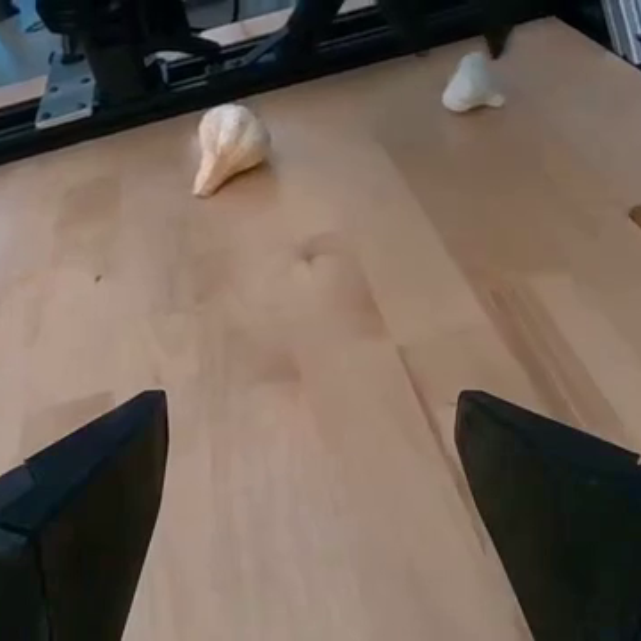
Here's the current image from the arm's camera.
the whitish garlic bulb at <232, 132> sideways correction ... 3 cm to the left
end effector approach offset of the whitish garlic bulb at <232, 132> ... 30 cm
wrist frame vert delta from the tool axis to the whitish garlic bulb at <232, 132> ... 5 cm up
